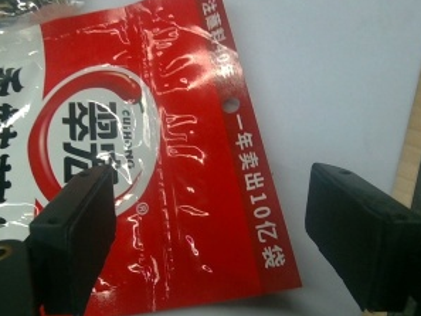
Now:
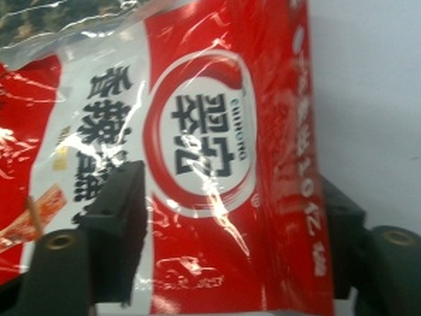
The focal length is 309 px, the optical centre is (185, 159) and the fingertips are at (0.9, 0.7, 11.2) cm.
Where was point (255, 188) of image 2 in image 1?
[142, 197]
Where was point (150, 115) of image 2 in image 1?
[40, 120]
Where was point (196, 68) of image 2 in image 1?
[92, 79]
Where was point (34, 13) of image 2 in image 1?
out of view
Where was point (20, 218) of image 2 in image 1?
out of view
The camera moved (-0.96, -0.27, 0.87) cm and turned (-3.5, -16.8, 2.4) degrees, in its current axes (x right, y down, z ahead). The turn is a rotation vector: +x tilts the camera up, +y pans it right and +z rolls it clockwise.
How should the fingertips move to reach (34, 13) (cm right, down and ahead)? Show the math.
In image 1: out of view, so can't triangulate
Estimated depth ~ 20.4 cm
Right of the camera ~ -10.0 cm
Down from the camera ~ -9.8 cm
Offset = (right, down, depth) - fingertips = (-10.0, -9.8, 20.4) - (0.9, 0.7, 11.2) = (-10.9, -10.5, 9.2) cm
Between the fingers? no
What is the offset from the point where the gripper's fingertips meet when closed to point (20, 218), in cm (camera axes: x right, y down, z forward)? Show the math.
In image 1: out of view, so can't triangulate
Estimated depth ~ 15.2 cm
Right of the camera = (x - centre x) * depth / focal length = (20 - 185) * 15.2 / 309 = -8.1 cm
Down from the camera = (y - centre y) * depth / focal length = (218 - 159) * 15.2 / 309 = 2.9 cm
Offset = (right, down, depth) - fingertips = (-8.1, 2.9, 15.2) - (0.9, 0.7, 11.2) = (-9.0, 2.2, 4.0) cm
Between the fingers? no
